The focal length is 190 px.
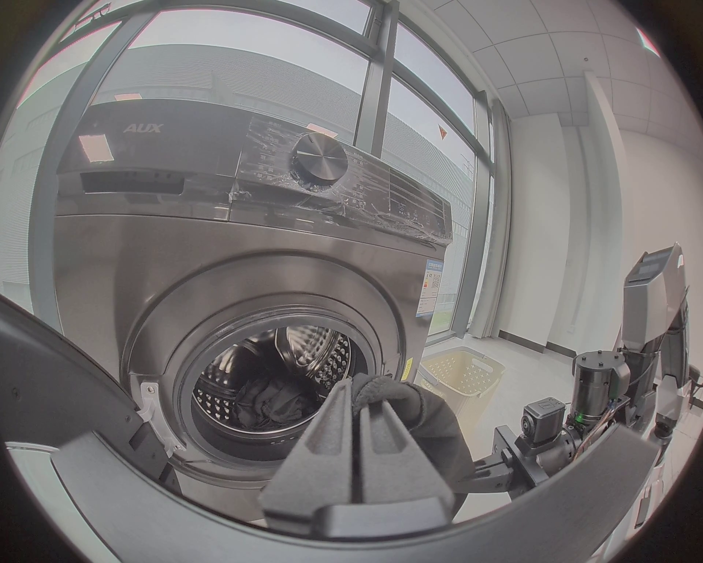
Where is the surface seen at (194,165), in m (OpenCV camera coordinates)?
(-0.135, -0.100, 0.119)

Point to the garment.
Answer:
(418,419)

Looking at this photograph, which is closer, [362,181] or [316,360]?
[362,181]

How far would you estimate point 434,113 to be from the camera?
116.1 centimetres

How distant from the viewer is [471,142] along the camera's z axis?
1.47 meters

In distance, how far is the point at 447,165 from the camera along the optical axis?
53.19 inches

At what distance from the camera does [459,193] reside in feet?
4.96

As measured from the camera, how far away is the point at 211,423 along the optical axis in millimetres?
229

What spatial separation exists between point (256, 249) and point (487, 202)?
7.177 feet

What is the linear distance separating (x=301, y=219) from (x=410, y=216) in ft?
0.55

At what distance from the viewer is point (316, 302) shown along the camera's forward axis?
0.24 m

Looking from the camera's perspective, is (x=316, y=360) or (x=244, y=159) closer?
(x=244, y=159)

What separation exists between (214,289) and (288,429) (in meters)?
0.35

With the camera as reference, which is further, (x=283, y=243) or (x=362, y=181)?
(x=362, y=181)

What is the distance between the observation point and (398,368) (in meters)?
0.36

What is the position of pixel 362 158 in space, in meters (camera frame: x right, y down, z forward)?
(0.015, -0.159, 0.221)

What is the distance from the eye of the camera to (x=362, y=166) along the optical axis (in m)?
0.22

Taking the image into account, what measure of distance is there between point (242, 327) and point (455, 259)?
1.85 meters
